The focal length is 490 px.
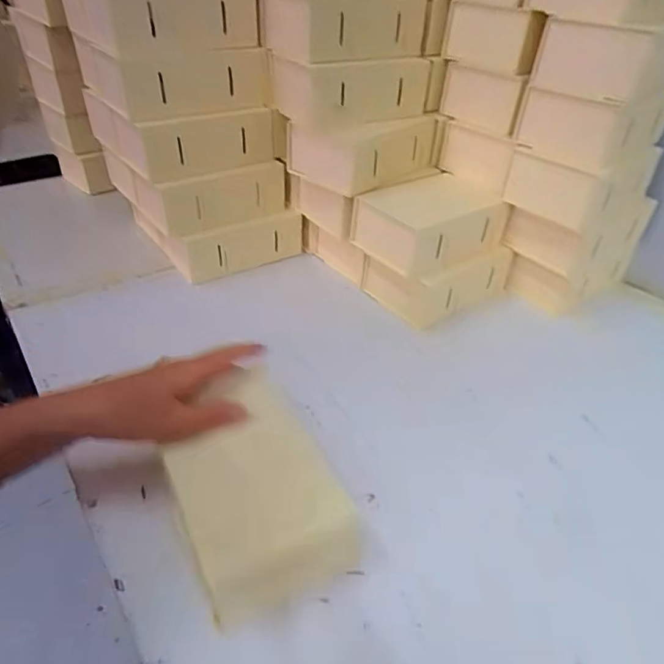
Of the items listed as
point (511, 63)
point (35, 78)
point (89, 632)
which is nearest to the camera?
point (511, 63)

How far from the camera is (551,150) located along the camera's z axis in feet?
1.673

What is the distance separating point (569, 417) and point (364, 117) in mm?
386

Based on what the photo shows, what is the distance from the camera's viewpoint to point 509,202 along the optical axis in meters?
0.557

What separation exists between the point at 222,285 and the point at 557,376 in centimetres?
39.9

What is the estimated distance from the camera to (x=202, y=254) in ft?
1.976

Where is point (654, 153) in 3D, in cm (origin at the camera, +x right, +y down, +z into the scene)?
(37.1, -20.5, 56.7)

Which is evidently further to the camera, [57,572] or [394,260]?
[57,572]

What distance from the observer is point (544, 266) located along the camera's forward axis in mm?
572

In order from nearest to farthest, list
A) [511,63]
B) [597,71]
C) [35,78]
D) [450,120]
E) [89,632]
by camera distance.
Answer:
[597,71], [511,63], [450,120], [35,78], [89,632]

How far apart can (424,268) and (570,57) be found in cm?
23.9

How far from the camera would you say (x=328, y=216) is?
0.596 m

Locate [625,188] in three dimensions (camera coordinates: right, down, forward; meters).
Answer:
(0.322, -0.158, 0.540)

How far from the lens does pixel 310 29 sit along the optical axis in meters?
0.523

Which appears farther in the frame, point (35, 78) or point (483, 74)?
point (35, 78)

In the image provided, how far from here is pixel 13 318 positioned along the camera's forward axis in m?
0.545

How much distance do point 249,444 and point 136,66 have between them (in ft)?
1.311

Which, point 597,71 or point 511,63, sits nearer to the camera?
point 597,71

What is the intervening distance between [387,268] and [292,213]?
0.520 feet

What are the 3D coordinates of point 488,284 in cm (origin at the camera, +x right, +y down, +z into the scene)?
(18.5, -5.6, 58.4)

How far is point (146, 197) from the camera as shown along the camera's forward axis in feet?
1.900

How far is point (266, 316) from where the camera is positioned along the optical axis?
1.962 feet

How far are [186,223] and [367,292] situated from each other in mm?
233
